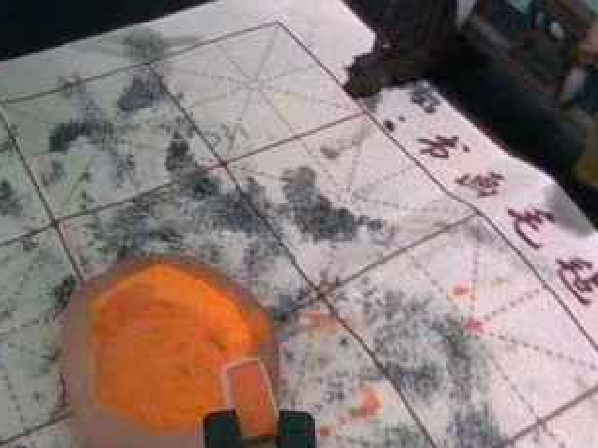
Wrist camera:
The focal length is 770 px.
Prompt: Does the gap between the lens and the spot at pixel x=186, y=345 exceed 10cm?
(A) Yes
(B) No
Response: A

Prompt: Please identify which of the spot at pixel x=128, y=364 and the spot at pixel x=380, y=294 is nearest the camera.
(A) the spot at pixel x=380, y=294
(B) the spot at pixel x=128, y=364
Response: B

Prompt: Tell me if the spot at pixel x=489, y=210 is nearer to the camera than 20cm.
(A) No
(B) Yes
Response: A

Prompt: I want to know how far the spot at pixel x=73, y=403 is from the camera.
(A) 3.0cm
(B) 14.4cm
(C) 6.6cm
(D) 31.4cm
Response: D

Prompt: At what distance from the camera does the spot at pixel x=577, y=296 appear?
(A) 38.9cm
(B) 64.0cm
Response: A

Prompt: How far away from the viewer does the spot at pixel x=368, y=343 sit?
(A) 18.2cm
(B) 9.3cm
(C) 4.7cm
(D) 35.7cm
Response: D

Prompt: Using depth, how far is the spot at pixel x=186, y=345 from the spot at pixel x=577, y=296?
(A) 33.9cm
(B) 19.2cm
(C) 10.8cm
(D) 59.9cm
Response: B

